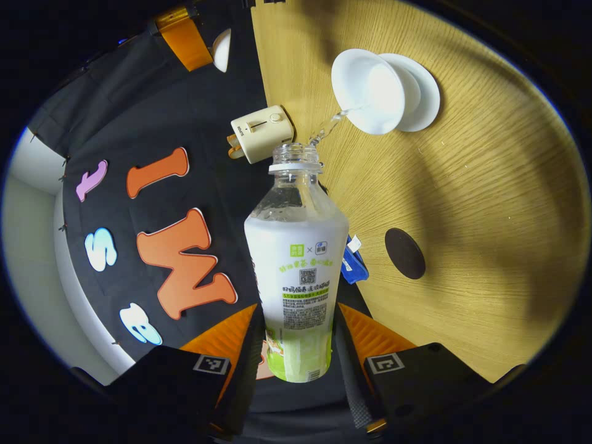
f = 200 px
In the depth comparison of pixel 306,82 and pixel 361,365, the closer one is pixel 361,365.
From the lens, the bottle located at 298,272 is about 90 mm away.
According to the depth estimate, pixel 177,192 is 587 mm from the camera.
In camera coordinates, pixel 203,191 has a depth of 606 mm.
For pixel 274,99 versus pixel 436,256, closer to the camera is pixel 436,256.
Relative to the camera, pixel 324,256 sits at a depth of 91 mm.
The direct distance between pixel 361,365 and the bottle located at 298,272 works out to 60 mm.
